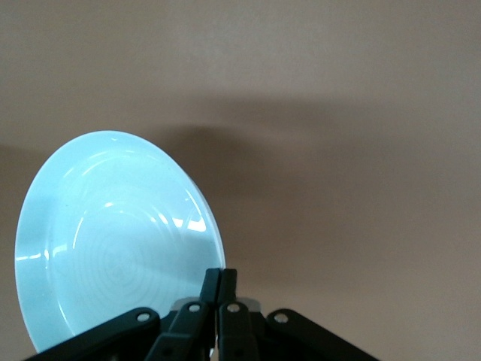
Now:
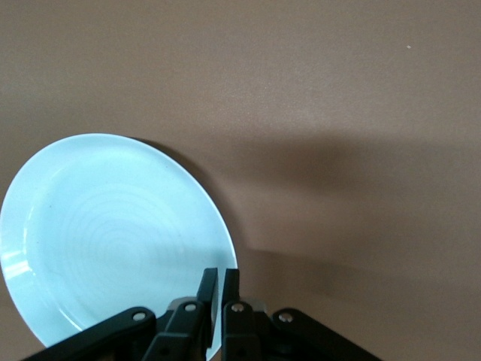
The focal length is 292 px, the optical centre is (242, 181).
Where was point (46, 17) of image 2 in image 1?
out of view
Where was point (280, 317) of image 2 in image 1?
on the gripper
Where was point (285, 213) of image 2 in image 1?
[304, 84]
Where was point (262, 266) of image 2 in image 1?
[293, 116]
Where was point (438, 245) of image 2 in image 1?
[380, 91]
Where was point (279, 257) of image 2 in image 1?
[302, 109]
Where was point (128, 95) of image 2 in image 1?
[209, 22]
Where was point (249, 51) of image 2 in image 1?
out of view
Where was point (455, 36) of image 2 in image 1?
out of view
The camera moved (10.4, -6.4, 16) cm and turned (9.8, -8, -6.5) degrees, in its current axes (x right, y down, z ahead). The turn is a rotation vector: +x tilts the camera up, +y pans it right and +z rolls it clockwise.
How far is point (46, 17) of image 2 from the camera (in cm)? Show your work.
In image 1: out of view, so can't triangulate
Depth ≈ 19.6 cm
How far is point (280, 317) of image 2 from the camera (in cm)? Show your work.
In image 1: it moves with the camera, so can't triangulate
Depth ≈ 11.0 cm
